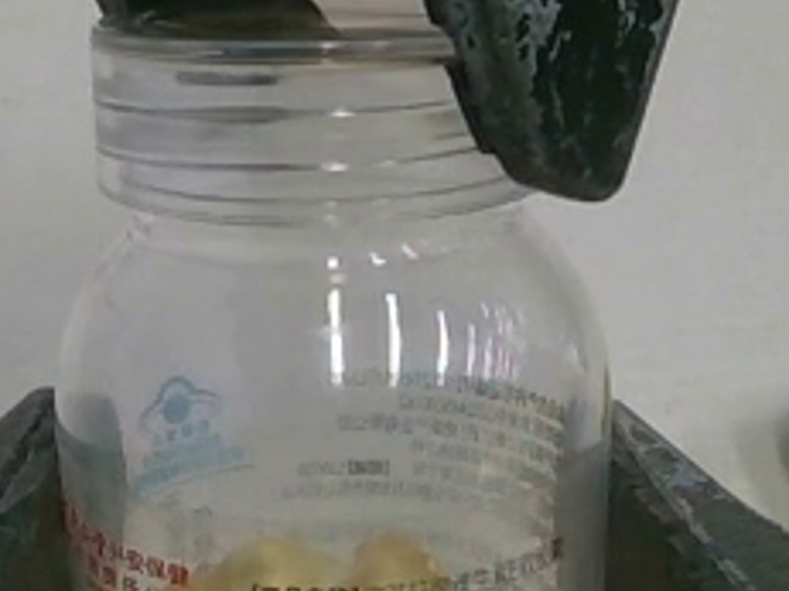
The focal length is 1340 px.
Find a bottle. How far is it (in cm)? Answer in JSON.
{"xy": [333, 391], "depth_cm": 10.4}
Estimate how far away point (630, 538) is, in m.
0.115
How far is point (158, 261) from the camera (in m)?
0.107
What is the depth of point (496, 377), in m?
0.108
